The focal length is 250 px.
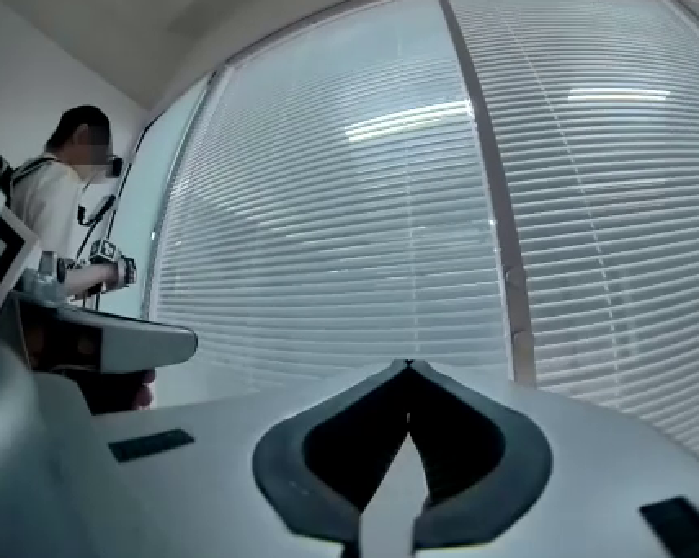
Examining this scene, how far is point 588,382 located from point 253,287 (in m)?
0.638

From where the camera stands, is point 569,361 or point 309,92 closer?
point 569,361

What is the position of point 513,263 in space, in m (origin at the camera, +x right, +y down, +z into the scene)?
(0.235, -0.016, 0.305)

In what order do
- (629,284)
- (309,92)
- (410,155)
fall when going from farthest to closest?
(309,92) → (410,155) → (629,284)

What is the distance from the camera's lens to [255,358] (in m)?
0.533

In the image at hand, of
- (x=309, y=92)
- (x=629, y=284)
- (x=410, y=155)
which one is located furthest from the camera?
(x=309, y=92)

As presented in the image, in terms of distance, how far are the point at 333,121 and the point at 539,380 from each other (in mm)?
674

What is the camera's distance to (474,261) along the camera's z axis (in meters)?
0.344

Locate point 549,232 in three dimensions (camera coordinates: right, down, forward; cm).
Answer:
(29.3, -6.1, 28.4)

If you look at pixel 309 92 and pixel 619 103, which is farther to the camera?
pixel 309 92

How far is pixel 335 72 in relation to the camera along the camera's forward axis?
0.588 meters

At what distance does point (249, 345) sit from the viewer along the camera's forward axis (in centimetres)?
54.9

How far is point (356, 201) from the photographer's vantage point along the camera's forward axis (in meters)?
0.472

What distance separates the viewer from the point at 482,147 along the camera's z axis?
35.0 centimetres

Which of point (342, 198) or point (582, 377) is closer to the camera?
point (582, 377)

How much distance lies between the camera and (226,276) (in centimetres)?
62.3

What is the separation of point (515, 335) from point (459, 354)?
8.6cm

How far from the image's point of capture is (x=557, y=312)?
10.51 inches

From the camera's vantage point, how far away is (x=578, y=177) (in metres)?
0.263

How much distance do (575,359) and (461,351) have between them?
164 mm

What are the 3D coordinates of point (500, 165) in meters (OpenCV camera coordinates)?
(0.246, -0.185, 0.327)

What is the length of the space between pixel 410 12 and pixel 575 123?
2.283 feet

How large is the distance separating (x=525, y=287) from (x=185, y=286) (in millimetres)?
848
